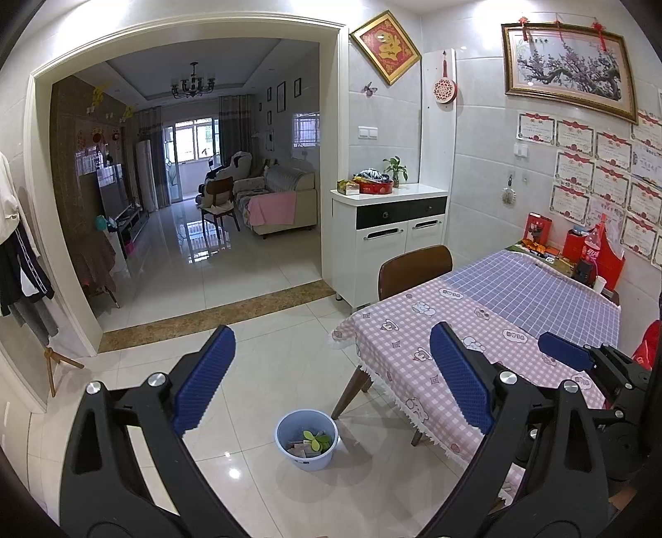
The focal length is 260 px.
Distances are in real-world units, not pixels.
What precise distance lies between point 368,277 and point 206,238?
2.613 m

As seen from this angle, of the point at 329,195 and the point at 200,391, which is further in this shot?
the point at 329,195

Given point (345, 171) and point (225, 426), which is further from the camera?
point (345, 171)

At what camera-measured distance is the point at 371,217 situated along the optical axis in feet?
5.246

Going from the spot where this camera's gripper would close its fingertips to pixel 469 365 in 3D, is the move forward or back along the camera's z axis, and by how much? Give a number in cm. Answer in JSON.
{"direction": "back", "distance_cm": 5.0}

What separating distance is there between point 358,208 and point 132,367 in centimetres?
189.7

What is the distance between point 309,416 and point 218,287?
1.678 m

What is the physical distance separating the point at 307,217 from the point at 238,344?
6.913ft

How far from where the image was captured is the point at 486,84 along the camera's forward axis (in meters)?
1.269

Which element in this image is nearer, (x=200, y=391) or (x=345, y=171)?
(x=200, y=391)

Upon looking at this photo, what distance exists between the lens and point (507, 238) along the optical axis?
1511mm

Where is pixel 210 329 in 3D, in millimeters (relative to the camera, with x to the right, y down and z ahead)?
(-917, 550, 1703)

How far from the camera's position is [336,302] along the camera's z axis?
6.769ft

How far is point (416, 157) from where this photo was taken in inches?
79.46

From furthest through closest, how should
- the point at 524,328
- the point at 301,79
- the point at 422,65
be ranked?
the point at 301,79, the point at 422,65, the point at 524,328

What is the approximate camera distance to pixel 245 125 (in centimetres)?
554.1

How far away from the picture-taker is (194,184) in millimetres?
5504

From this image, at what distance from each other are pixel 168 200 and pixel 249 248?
3920 millimetres

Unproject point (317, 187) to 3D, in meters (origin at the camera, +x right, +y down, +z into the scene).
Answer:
(-0.206, -0.902, 3.285)

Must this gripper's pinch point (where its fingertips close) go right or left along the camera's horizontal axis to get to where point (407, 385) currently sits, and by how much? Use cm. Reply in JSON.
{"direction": "right", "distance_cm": 18.1}

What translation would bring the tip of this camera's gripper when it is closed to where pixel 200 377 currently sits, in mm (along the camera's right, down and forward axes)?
(-53, 15, -46)

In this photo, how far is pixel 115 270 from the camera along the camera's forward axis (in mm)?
2363

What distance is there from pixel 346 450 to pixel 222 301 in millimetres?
1575

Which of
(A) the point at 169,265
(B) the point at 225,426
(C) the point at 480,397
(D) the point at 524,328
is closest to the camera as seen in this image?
(C) the point at 480,397

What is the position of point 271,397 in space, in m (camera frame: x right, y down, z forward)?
(-0.337, 0.782, 1.225)

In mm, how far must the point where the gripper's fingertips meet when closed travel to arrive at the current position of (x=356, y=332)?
654

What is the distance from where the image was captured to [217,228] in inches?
132.12
